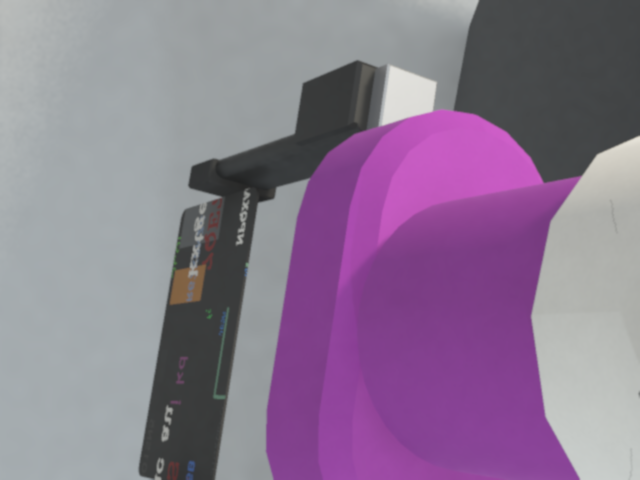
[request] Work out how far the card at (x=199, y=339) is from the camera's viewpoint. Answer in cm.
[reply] 31.4
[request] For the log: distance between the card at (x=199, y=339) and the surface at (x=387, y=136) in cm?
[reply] 12.7
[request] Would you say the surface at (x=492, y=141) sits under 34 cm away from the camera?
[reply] Yes.
